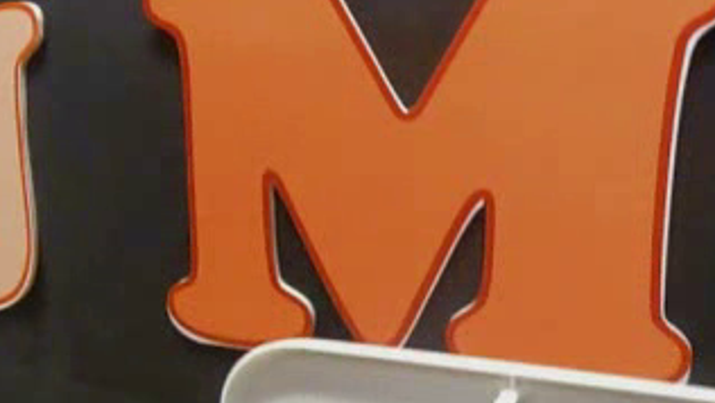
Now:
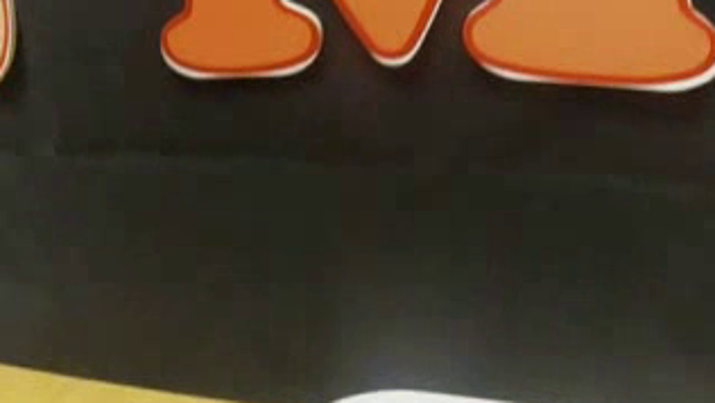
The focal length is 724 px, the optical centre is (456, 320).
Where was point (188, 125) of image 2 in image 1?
[190, 377]
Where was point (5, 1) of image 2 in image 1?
[29, 223]
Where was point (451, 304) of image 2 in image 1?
out of view
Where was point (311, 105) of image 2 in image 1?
hidden
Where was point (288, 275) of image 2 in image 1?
out of view
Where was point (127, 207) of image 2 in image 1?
out of view
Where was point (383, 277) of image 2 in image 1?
out of view
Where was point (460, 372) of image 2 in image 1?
out of view
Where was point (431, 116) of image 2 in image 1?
out of view
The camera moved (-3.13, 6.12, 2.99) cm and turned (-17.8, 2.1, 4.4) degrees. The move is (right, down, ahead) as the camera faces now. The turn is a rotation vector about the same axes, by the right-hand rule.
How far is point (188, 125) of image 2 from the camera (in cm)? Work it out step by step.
Same point in image 1: (190, 377)
Lens distortion: too large to triangulate
Depth ≈ 46.6 cm
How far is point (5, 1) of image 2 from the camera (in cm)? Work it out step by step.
Same point in image 1: (29, 223)
Lens distortion: too large to triangulate
Depth ≈ 40.6 cm
